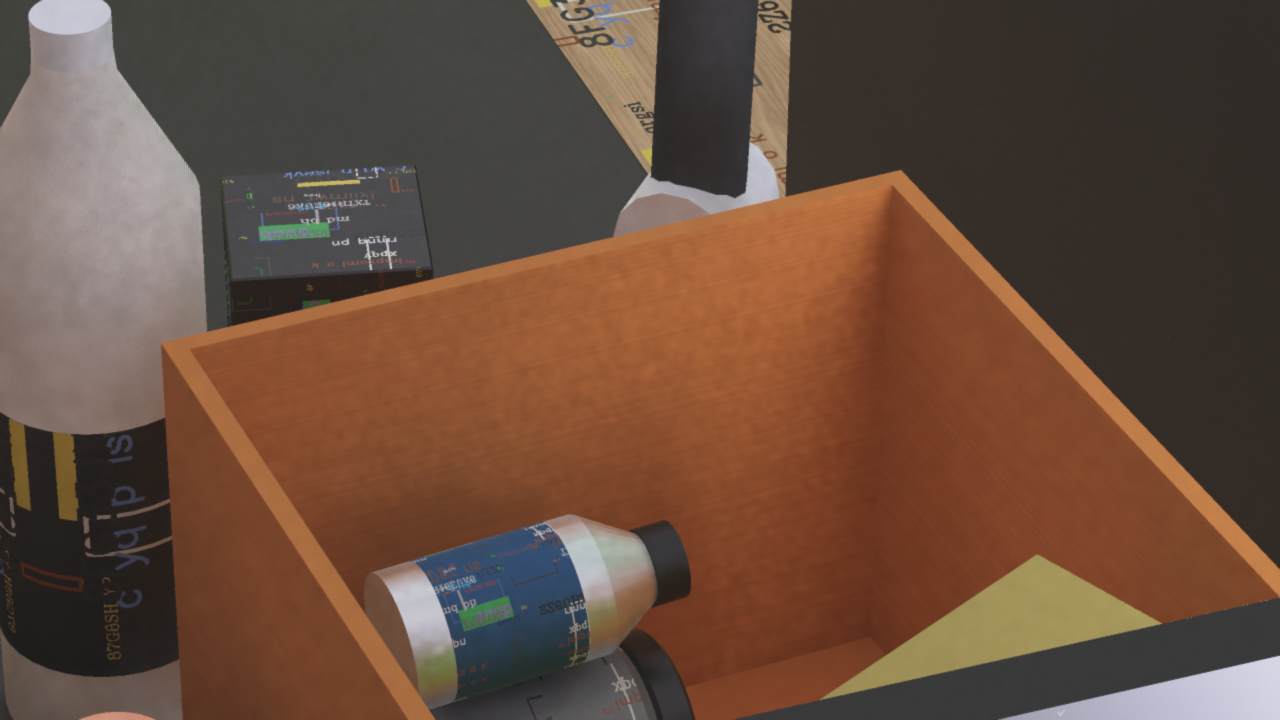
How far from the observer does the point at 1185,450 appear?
97.31 inches

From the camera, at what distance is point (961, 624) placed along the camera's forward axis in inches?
61.84

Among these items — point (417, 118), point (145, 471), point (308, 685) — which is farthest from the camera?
point (417, 118)

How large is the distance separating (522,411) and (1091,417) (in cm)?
22.7

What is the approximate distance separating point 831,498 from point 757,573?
0.04m

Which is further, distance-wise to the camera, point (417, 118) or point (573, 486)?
point (417, 118)

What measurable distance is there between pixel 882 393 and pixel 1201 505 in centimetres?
24.9

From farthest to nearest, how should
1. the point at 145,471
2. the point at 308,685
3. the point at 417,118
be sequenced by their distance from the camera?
the point at 417,118 → the point at 145,471 → the point at 308,685

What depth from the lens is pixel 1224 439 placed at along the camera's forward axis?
2421 millimetres

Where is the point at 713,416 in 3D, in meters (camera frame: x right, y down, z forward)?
(0.028, 0.022, 1.778)

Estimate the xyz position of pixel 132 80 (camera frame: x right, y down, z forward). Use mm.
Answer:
(-249, -137, 2251)

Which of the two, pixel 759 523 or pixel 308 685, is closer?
pixel 308 685

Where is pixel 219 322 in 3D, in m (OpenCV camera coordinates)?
(-0.190, -0.017, 2.073)

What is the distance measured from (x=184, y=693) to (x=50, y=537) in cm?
7.9

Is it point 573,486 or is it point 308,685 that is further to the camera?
point 573,486

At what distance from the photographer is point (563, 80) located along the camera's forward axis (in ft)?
7.40

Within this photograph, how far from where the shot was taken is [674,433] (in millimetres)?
1774

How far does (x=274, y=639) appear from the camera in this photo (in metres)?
1.61

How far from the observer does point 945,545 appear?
5.857 feet

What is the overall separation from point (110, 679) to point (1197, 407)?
83.3 cm

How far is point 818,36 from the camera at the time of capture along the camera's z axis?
289.4 centimetres

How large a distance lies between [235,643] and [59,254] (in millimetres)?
158

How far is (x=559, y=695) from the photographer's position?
5.544 ft
